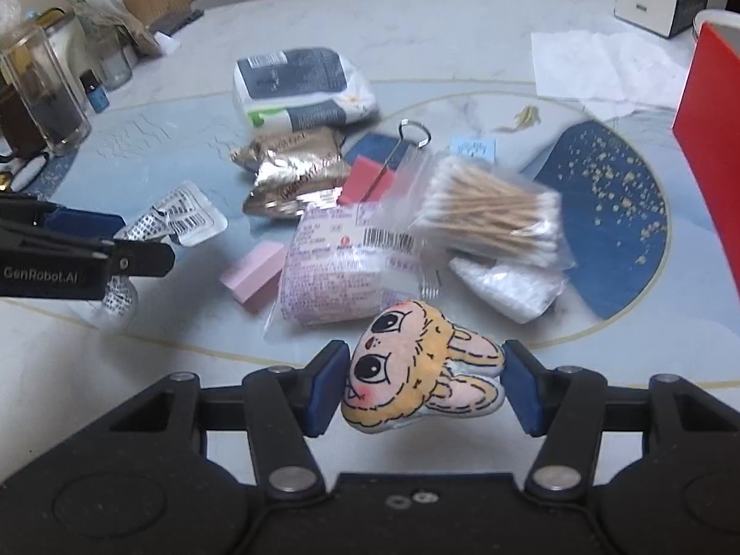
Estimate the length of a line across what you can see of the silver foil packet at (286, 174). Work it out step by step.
Actual size: about 6.2 cm
Edges: (255, 182), (345, 162)
Size in the image = sqrt((345 - 255)^2 + (182 - 162)^2) = 92 px
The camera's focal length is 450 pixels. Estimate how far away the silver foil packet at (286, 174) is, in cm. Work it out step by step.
Depth = focal length * actual size / size in the image = 450 * 6.2 / 92 = 30.3 cm
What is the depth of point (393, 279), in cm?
22.3
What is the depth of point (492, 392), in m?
0.127
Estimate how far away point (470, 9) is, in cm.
52.4
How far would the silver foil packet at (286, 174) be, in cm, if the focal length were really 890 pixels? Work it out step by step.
Depth = focal length * actual size / size in the image = 890 * 6.2 / 92 = 60.0 cm
